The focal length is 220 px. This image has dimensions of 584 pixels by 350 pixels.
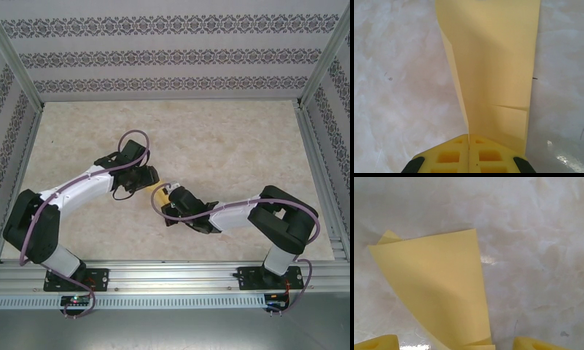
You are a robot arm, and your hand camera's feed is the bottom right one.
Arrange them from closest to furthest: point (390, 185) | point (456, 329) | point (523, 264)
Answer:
point (390, 185) < point (456, 329) < point (523, 264)

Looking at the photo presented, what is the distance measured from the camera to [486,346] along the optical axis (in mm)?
202

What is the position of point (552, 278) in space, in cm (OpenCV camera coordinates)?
(8.3, 1.4, 22.7)

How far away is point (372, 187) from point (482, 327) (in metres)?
0.142

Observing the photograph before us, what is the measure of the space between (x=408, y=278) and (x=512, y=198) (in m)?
0.109

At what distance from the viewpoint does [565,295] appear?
0.787 ft

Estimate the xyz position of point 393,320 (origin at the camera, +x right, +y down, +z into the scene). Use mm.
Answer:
(-57, 43, 163)

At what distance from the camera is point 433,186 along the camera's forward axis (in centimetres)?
16.1

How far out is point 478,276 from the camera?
18.9 cm

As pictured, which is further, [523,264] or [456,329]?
[523,264]

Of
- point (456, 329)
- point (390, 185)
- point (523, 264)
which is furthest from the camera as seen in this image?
point (523, 264)

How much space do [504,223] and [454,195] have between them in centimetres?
5.1

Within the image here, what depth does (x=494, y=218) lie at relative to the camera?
18.7 centimetres

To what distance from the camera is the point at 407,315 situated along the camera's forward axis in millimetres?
167

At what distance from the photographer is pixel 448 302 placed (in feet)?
0.589

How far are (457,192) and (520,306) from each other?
0.121 metres

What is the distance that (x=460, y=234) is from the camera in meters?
0.176

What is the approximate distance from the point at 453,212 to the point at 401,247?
1.88 inches

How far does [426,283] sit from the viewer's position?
169 mm

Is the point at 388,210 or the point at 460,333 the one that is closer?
the point at 388,210

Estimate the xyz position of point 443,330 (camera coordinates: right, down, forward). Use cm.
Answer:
(-2.1, 5.5, 18.1)

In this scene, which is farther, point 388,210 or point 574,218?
point 574,218

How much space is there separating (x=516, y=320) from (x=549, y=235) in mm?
87
